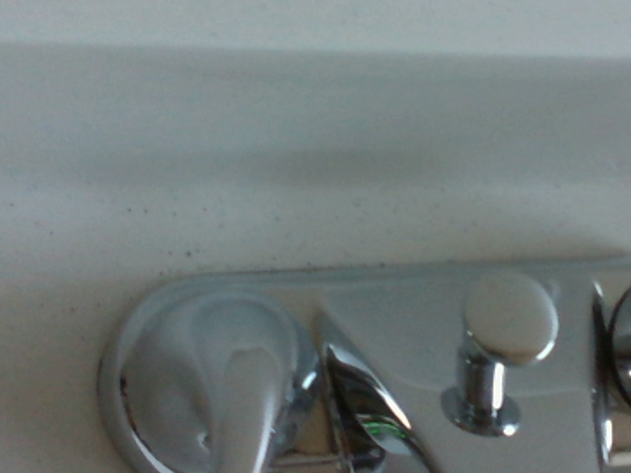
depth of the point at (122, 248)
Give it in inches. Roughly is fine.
Approximately 12 inches
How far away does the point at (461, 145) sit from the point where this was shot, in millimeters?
Approximately 327 millimeters
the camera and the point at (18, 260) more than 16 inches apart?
No
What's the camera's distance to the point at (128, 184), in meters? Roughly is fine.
Approximately 0.30 meters
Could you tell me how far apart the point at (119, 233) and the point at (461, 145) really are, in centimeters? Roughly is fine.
Approximately 11 centimeters
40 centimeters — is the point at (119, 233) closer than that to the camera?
Yes
